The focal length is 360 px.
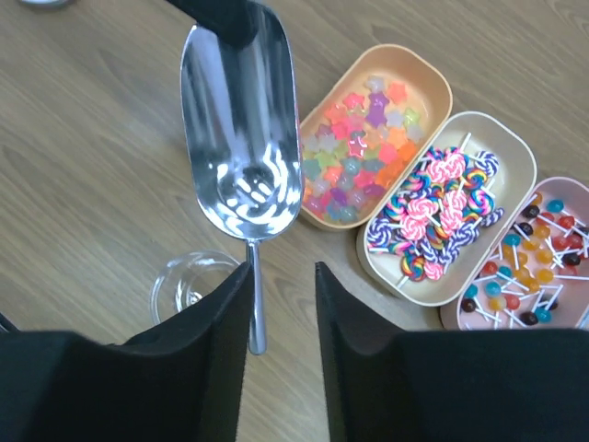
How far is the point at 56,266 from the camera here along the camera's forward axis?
33.7 cm

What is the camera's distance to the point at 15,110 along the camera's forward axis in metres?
0.358

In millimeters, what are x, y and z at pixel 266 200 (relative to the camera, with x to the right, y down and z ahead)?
(-16, -12, 186)

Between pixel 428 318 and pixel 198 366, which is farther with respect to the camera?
pixel 428 318

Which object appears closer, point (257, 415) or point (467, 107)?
point (257, 415)

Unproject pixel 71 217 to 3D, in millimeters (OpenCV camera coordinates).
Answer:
(-217, -5, 345)

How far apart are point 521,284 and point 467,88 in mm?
214

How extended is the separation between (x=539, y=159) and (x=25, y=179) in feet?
1.734

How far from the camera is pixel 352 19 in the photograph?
39.7cm

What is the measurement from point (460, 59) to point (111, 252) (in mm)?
419

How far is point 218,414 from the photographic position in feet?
0.259

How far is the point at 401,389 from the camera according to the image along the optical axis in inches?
1.28

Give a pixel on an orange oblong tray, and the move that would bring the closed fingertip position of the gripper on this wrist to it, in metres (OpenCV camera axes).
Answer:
(433,79), offset (0.140, -0.161, 0.204)

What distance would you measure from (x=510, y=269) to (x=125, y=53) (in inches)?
17.57

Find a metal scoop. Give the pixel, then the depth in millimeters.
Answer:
(242, 138), 182 millimeters

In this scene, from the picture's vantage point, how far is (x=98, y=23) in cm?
37.8

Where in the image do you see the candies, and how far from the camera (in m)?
(359, 153), 0.360 m

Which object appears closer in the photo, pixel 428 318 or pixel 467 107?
pixel 428 318

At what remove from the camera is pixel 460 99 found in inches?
15.35

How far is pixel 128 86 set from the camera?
0.369 metres
